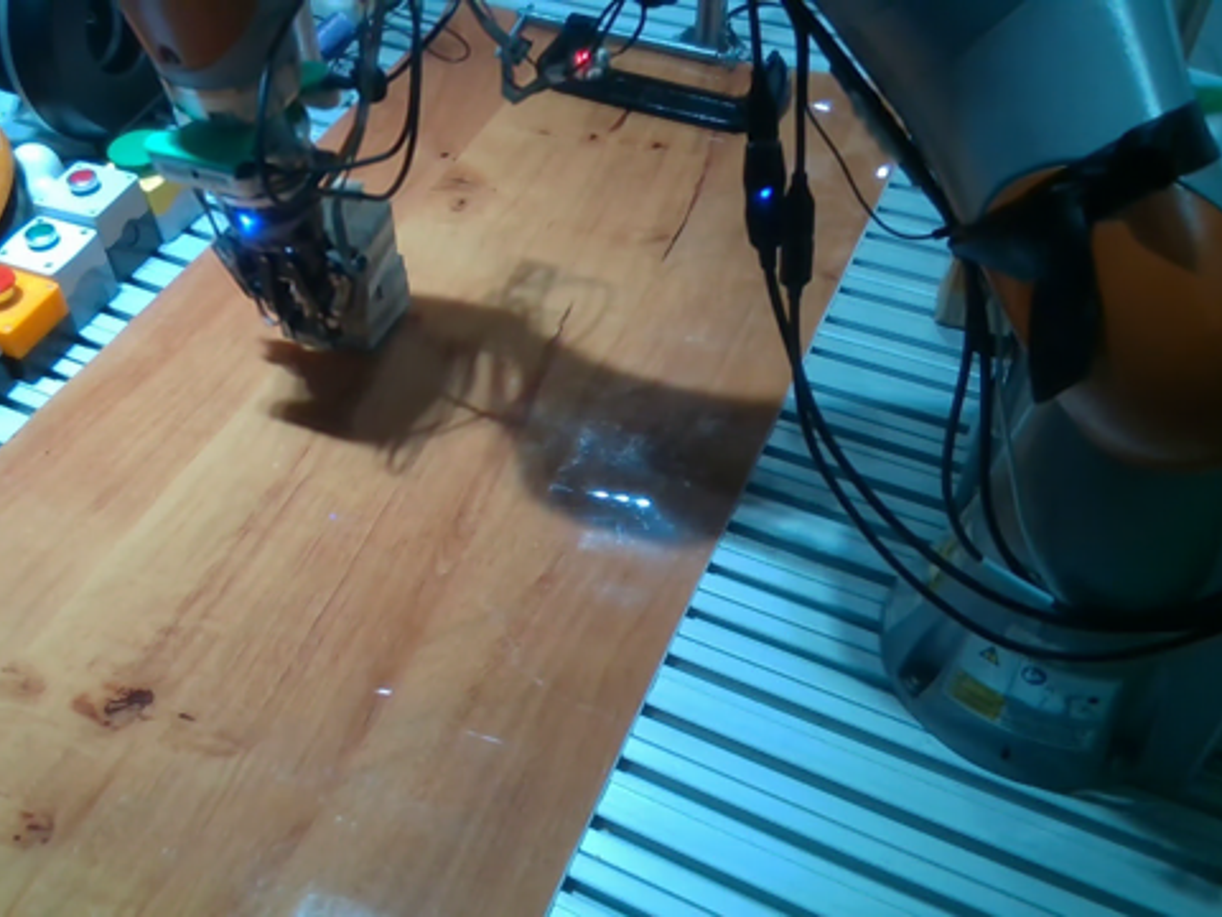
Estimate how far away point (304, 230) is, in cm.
93.4
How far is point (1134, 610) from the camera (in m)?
0.66
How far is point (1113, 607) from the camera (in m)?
0.66
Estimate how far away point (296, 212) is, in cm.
91.9
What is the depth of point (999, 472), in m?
0.70
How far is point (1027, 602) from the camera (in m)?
0.69
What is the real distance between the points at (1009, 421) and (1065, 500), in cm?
6.1
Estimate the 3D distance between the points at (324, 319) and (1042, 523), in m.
0.61
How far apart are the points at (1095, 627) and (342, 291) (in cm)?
61.4
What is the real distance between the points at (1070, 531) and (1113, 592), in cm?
4.0
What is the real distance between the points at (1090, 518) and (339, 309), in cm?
60.3
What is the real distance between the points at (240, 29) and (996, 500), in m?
0.57
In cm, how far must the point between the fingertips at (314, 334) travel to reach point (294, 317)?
2.4
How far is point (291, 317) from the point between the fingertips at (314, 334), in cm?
2.6
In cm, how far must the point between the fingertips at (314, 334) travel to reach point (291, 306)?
3.3
